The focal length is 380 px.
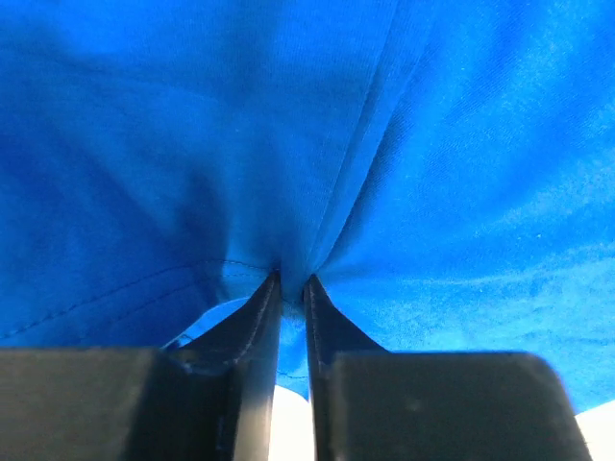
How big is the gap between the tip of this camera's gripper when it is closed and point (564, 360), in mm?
138

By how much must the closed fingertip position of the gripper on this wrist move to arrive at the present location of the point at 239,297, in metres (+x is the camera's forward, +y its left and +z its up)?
(0.010, 0.023, -0.008)

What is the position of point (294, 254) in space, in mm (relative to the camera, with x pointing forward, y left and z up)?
(140, 6, -7)

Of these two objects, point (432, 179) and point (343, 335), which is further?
point (432, 179)

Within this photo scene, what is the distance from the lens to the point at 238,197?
0.128 metres

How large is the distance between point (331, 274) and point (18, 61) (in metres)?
0.115

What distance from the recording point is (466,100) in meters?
0.100

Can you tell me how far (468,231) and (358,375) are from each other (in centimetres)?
11.2

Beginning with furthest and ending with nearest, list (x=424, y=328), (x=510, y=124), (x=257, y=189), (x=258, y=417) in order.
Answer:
1. (x=424, y=328)
2. (x=257, y=189)
3. (x=510, y=124)
4. (x=258, y=417)

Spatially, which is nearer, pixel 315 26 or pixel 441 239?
pixel 315 26

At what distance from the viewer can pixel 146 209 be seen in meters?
0.130

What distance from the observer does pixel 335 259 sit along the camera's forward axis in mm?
141

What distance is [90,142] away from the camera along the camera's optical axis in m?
0.114

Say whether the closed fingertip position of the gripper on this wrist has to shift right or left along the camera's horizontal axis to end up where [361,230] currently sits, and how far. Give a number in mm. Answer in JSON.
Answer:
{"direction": "right", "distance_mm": 24}

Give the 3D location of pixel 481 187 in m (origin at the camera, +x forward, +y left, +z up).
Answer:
(0.119, -0.054, 0.015)

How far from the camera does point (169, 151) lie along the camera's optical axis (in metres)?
0.118

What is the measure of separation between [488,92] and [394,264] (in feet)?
0.221

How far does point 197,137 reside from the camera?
4.50 inches

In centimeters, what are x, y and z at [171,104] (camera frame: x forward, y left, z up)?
(10.7, 4.0, 3.7)

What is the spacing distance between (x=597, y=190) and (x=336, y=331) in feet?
0.303

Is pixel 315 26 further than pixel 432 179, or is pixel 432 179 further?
pixel 432 179

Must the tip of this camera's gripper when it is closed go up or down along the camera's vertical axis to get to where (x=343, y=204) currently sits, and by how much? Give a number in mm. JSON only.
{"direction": "up", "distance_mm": 29}

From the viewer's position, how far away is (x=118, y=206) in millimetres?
126

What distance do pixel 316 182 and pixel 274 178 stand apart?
1.4 centimetres

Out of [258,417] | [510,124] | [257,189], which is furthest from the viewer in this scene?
[257,189]

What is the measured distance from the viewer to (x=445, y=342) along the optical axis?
178 millimetres

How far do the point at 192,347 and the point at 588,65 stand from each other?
0.370ft
